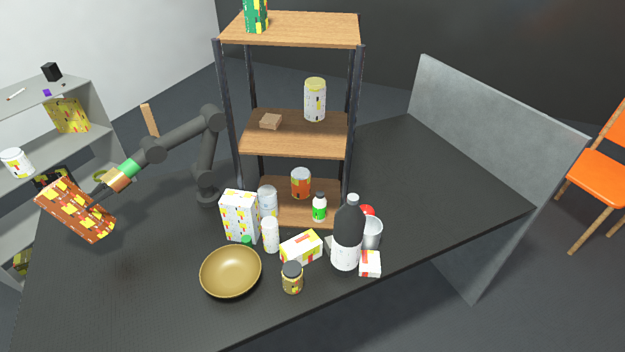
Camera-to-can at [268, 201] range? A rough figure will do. ~109 cm.
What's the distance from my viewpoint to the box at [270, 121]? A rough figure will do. ~103 cm.
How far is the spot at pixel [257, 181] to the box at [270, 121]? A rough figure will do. ~37 cm.
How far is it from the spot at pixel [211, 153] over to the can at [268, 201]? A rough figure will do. ~26 cm.
